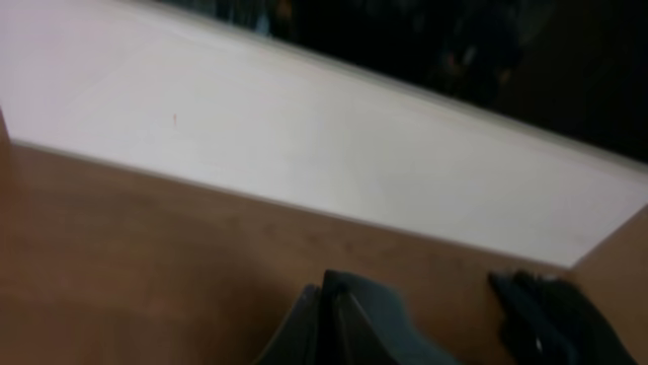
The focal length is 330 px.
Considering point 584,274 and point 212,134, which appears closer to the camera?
point 212,134

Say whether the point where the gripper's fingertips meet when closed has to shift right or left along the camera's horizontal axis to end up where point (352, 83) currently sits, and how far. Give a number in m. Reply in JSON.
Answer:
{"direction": "right", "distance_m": 0.053}

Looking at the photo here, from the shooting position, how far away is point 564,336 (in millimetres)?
705

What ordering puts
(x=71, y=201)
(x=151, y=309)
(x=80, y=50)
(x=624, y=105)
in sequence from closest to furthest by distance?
(x=151, y=309) < (x=80, y=50) < (x=71, y=201) < (x=624, y=105)

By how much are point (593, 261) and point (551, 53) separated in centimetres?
63.3

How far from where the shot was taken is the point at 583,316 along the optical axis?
2.533ft

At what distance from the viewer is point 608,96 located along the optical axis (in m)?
0.862

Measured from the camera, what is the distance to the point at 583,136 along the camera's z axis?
0.900m

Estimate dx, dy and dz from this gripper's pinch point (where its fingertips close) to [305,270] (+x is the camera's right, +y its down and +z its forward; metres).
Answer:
(-0.047, 0.158, 0.631)

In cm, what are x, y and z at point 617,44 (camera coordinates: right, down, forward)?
(70.2, -33.7, 78.8)

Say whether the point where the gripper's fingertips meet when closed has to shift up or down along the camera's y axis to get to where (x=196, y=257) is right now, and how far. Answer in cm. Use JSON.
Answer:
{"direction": "down", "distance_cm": 11.5}

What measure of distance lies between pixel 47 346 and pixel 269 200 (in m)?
0.499

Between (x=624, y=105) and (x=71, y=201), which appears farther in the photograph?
(x=624, y=105)

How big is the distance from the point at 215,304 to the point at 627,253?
1078mm

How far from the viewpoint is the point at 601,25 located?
2.498 feet

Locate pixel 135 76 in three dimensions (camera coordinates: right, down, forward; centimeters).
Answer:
(-38.2, -21.2, 64.9)

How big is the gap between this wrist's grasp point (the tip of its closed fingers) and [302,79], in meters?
0.607

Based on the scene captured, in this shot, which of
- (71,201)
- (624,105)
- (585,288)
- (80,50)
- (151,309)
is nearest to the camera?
(151,309)

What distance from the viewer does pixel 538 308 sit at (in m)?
0.766

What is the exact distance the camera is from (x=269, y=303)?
25.19 inches

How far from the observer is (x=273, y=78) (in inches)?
25.60

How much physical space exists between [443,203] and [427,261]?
159mm

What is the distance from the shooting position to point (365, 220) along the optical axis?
91.1cm

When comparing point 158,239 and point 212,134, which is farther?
point 212,134

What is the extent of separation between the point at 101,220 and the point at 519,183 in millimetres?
962

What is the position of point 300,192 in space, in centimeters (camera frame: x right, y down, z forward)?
(-6.8, 2.2, 84.6)

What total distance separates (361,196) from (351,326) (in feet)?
2.608
